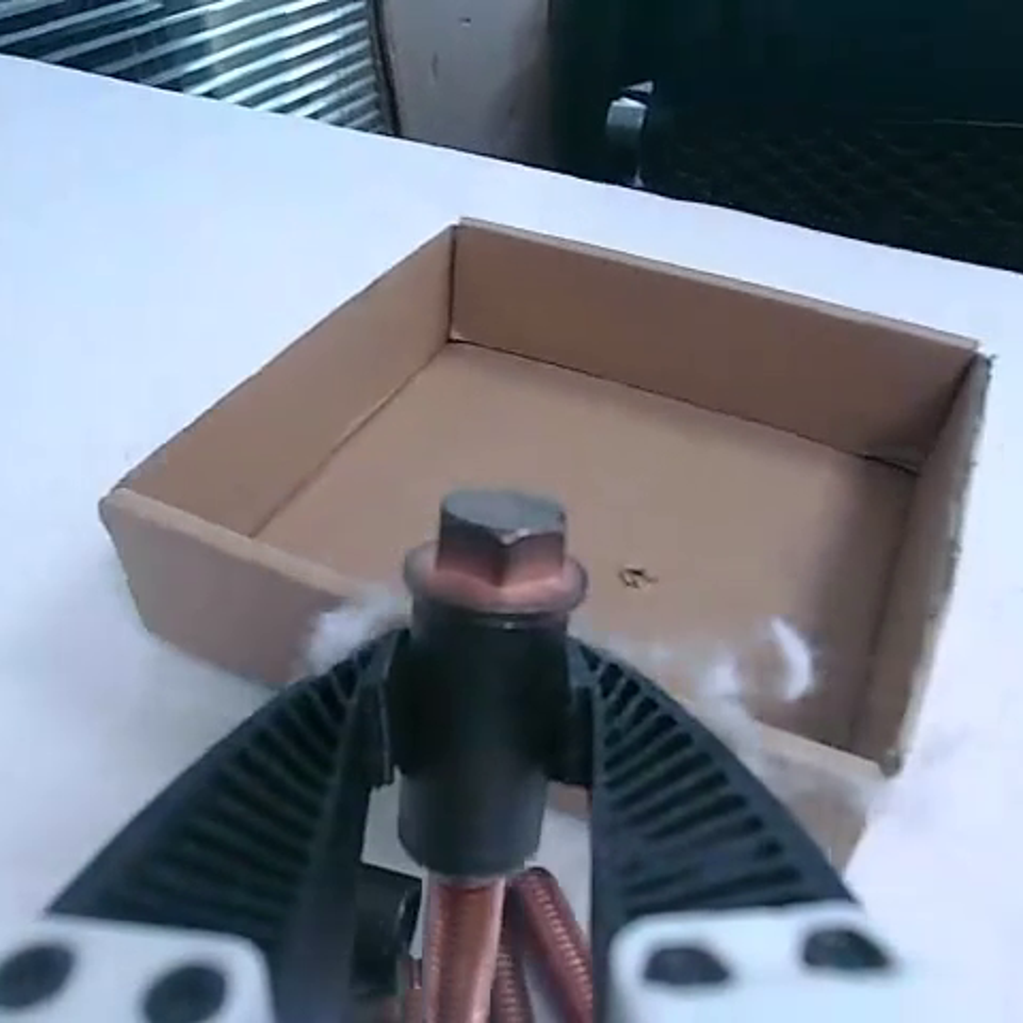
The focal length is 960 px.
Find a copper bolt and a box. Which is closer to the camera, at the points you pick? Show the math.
Copper bolt: pixel (495, 559), depth ~ 11.2 cm
Box: pixel (715, 359), depth ~ 27.5 cm
Depths: 11.2 < 27.5
Answer: copper bolt
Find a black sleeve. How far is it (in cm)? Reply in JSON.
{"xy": [474, 736], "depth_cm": 11.8}
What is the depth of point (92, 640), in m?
0.222
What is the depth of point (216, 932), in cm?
7.9
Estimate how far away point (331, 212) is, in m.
0.398
